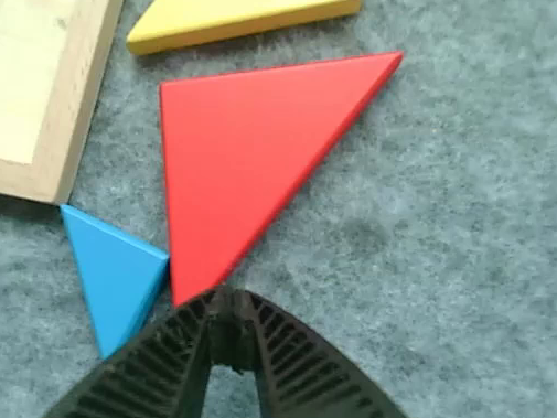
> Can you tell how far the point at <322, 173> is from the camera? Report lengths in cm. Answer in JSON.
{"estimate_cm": 13.5}
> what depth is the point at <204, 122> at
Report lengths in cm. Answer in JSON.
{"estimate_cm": 12.7}
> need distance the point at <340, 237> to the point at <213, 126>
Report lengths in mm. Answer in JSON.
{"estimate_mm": 44}
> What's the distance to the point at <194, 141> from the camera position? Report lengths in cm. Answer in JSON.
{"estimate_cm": 12.6}
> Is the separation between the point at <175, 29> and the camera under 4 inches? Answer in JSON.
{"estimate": false}
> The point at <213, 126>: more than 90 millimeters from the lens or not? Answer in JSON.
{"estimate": true}
